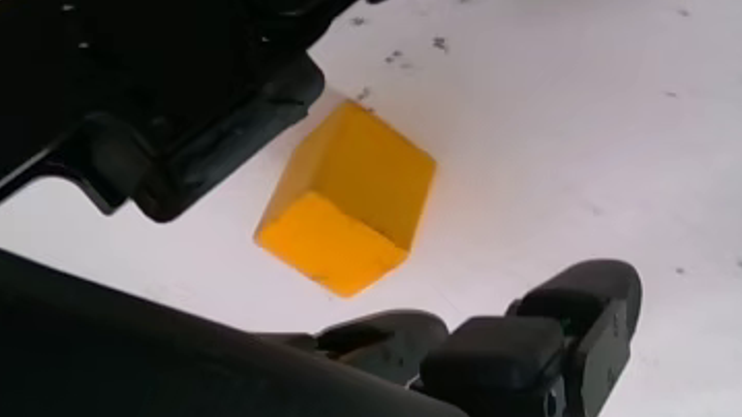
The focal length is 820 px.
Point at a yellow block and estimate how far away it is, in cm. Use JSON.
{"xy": [342, 215], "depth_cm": 29.5}
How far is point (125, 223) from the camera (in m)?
0.417
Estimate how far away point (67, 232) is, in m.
0.436
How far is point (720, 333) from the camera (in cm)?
35.9
